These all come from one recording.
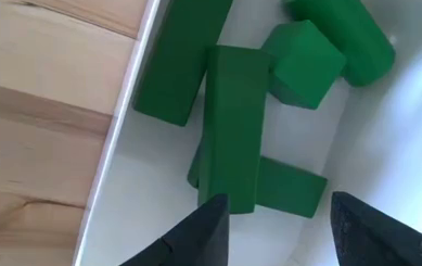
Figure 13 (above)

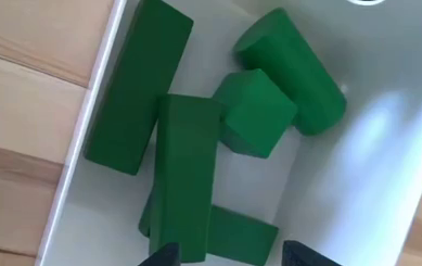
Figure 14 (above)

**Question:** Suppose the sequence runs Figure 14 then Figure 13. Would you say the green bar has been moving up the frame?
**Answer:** Yes

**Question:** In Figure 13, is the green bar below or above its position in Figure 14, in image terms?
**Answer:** Above

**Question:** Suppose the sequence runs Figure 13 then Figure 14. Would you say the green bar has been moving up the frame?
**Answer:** No

